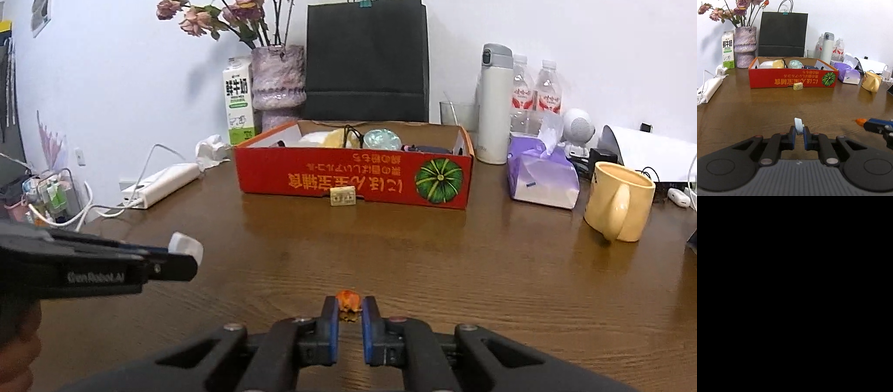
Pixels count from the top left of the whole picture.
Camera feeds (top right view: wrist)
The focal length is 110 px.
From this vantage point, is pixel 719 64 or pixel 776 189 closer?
pixel 776 189

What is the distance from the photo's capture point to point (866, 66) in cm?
70.1

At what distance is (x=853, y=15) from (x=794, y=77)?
720 millimetres

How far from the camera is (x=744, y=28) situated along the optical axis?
461mm

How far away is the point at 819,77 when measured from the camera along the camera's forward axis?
1.306 ft

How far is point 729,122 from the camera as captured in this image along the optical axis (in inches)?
8.92

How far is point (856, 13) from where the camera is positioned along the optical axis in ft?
1.877

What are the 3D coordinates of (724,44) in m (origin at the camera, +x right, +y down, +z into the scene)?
(-0.402, -0.306, 0.497)

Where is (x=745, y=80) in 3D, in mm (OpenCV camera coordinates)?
(-207, -76, 438)

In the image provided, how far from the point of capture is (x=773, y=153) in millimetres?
66

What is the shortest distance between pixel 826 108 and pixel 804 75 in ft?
0.464

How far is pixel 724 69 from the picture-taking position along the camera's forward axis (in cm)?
44.2

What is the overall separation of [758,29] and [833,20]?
49.0 centimetres

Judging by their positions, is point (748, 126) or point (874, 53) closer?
point (748, 126)

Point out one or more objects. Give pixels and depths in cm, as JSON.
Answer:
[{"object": "white cap", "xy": [798, 125], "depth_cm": 14.0}]

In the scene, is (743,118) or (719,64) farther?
(719,64)

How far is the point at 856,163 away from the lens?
0.050 metres

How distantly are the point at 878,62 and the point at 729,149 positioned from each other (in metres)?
1.075
